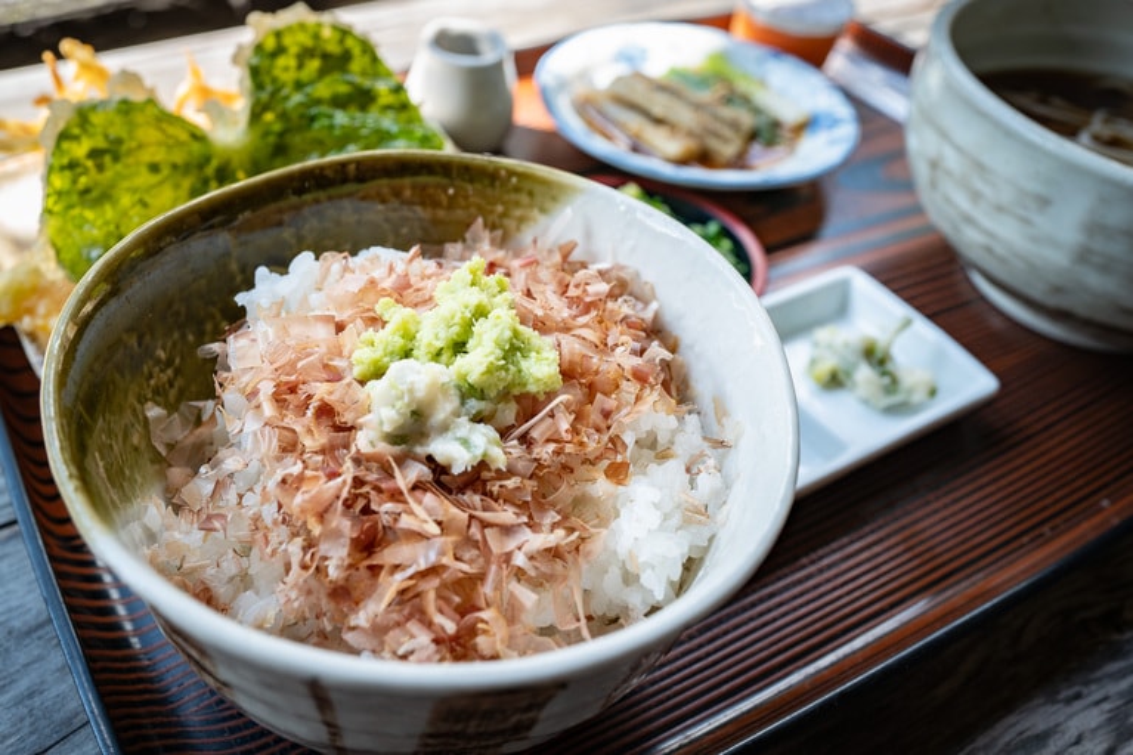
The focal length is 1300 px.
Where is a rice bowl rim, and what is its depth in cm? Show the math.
Pixel: (406, 670)
Edges: (58, 480), (767, 551)
Size in pixels = sqrt((767 - 58)^2 + (551 - 480)^2) = 713 px
True size ≈ 14.6 cm
Distance = focal length * true size / size in pixels = 1300 * 14.6 / 713 = 26.6 cm
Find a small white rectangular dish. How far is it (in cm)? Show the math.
Pixel: (839, 408)
Edges: (798, 284), (916, 435)
Size in pixels = sqrt((916 - 798)^2 + (435 - 284)^2) = 192 px
True size ≈ 6.4 cm
Distance = focal length * true size / size in pixels = 1300 * 6.4 / 192 = 43.3 cm
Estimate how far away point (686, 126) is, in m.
0.55
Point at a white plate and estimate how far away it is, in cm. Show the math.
Pixel: (692, 49)
Edges: (535, 67), (857, 135)
Size in pixels = sqrt((857 - 535)^2 + (135 - 67)^2) = 329 px
True size ≈ 14.7 cm
Distance = focal length * true size / size in pixels = 1300 * 14.7 / 329 = 58.1 cm
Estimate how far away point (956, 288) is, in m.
0.48
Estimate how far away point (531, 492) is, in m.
0.31
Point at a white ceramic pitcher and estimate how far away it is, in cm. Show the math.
Pixel: (464, 82)
Edges: (443, 18), (488, 151)
Size in pixels = sqrt((488 - 443)^2 + (151 - 18)^2) = 140 px
True size ≈ 5.4 cm
Distance = focal length * true size / size in pixels = 1300 * 5.4 / 140 = 50.1 cm
